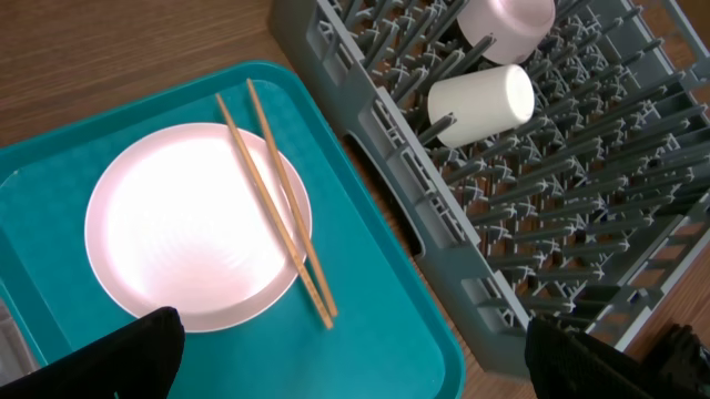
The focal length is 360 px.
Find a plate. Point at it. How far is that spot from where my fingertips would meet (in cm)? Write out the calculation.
Where the fingertips would meet: at (352, 327), depth ≈ 9.5 cm
Plate: at (185, 253), depth ≈ 32.3 cm
Ahead = object depth - fingertip depth = 32.3 - 9.5 = 22.8 cm
Right of the fingertips ≈ -15.2 cm
Down from the fingertips ≈ 1.4 cm
Total distance = sqrt(ahead^2 + right^2 + down^2) = sqrt(22.8^2 + (-15.2)^2 + 1.4^2) = 27.4 cm
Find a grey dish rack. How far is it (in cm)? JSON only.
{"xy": [556, 211], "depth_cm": 43.3}
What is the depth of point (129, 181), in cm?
31.6
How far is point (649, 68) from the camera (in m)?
0.539
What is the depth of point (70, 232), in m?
0.302
